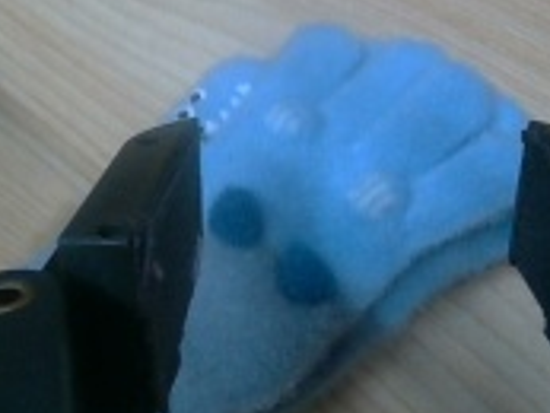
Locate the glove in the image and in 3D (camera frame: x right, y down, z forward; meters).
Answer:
(367, 179), at (0.022, -0.007, 0.162)

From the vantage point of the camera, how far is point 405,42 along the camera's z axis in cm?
19.8

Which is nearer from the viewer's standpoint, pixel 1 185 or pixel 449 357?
pixel 449 357

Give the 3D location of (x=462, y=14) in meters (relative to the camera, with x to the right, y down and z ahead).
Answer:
(0.056, -0.057, 0.200)

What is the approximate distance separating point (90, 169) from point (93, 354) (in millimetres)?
122

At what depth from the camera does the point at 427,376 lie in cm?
16.1

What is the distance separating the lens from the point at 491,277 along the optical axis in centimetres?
16.8

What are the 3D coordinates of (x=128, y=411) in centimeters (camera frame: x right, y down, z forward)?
(-1.6, 2.3, 8.1)

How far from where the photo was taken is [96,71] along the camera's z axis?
206mm

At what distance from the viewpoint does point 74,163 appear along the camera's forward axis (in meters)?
0.194

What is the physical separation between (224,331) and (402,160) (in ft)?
0.195

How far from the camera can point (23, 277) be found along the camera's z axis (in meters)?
0.073

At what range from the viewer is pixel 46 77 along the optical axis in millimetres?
207

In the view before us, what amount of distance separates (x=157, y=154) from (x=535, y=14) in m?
0.147

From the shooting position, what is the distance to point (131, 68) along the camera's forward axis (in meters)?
0.205

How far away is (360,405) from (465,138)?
0.067 metres

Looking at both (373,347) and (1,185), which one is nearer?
(373,347)

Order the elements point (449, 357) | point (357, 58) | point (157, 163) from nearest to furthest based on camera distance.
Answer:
point (157, 163), point (449, 357), point (357, 58)
